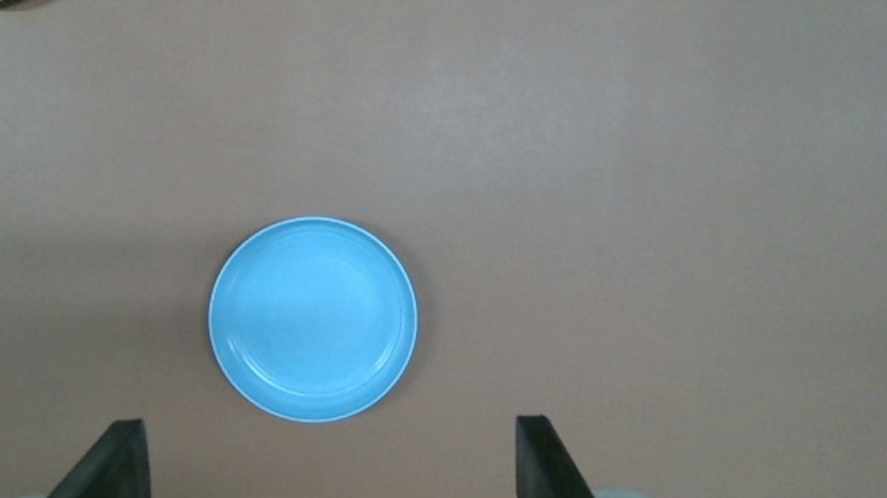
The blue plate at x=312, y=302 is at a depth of 61 cm.
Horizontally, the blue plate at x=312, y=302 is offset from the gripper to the left.
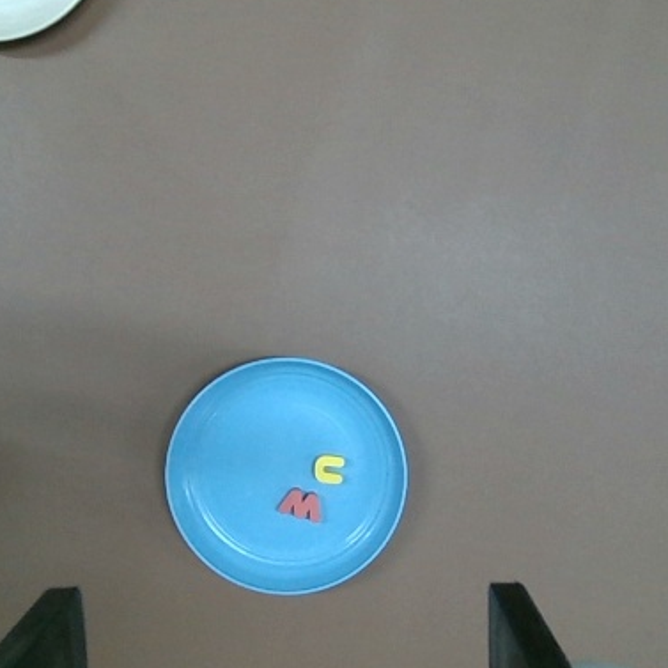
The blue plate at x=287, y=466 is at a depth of 58 cm.
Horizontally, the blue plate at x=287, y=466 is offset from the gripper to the left.
